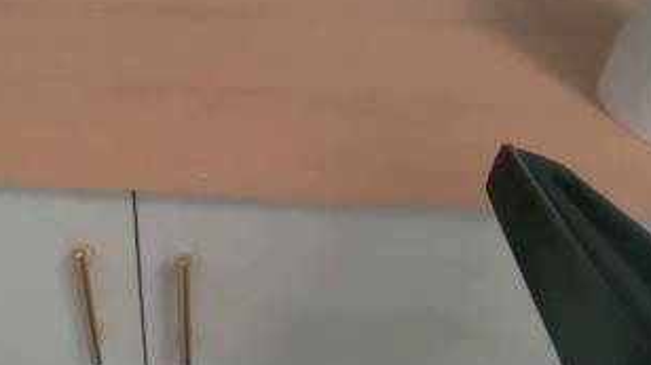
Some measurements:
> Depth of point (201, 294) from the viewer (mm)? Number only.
582
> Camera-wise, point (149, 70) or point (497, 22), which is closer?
point (149, 70)
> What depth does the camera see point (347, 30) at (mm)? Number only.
691
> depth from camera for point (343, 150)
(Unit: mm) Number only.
532
